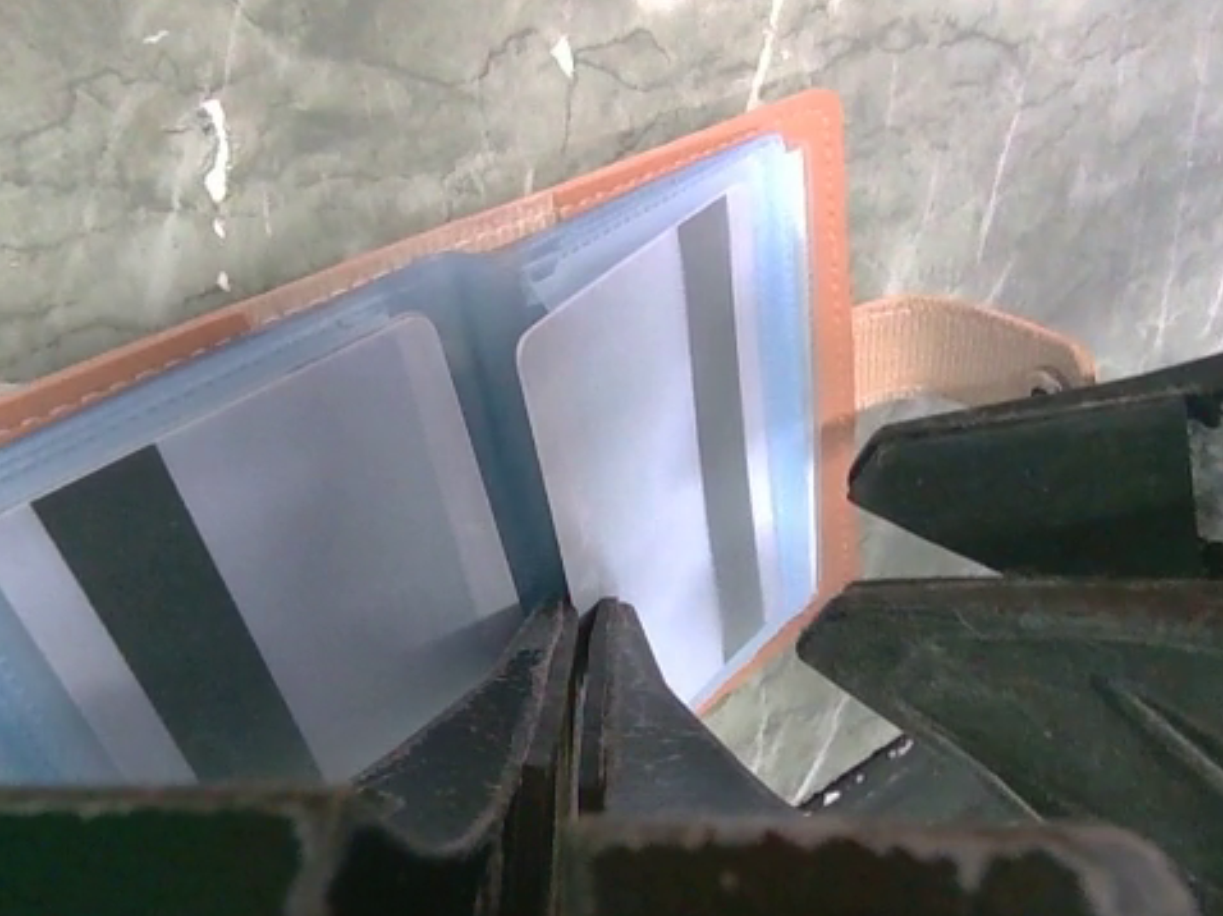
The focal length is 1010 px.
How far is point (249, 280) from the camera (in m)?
0.12
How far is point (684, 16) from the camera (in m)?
0.14
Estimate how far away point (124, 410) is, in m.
0.10
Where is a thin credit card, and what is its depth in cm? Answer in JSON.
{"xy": [262, 594], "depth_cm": 11.6}
